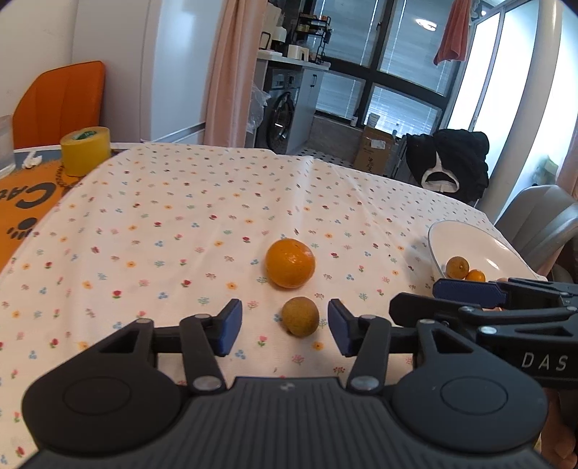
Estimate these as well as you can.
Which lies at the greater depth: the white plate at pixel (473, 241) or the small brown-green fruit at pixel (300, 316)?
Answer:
white plate
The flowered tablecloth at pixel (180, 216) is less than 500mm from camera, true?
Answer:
Yes.
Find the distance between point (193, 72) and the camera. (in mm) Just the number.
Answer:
788
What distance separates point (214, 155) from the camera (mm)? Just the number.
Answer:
386
